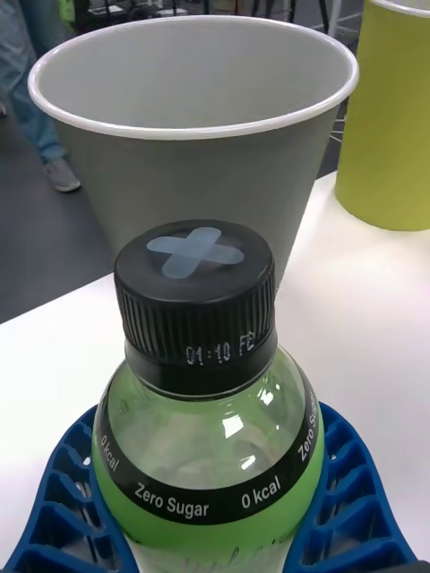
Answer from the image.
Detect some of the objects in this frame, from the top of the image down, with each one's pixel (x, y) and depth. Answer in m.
1. gray cup: [227, 118], 0.345 m
2. yellow-green cup: [383, 180], 0.415 m

